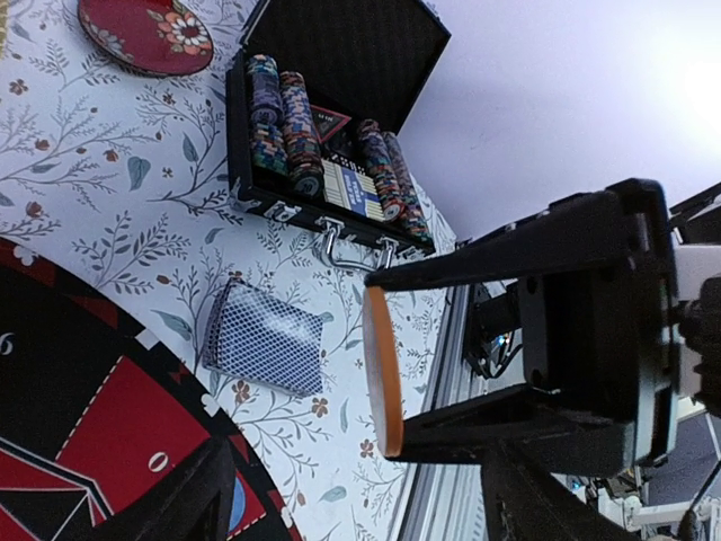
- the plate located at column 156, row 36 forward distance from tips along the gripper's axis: 312 mm
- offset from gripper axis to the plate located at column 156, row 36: Left: 206 mm / up: 166 mm
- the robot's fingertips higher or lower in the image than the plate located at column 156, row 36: Lower
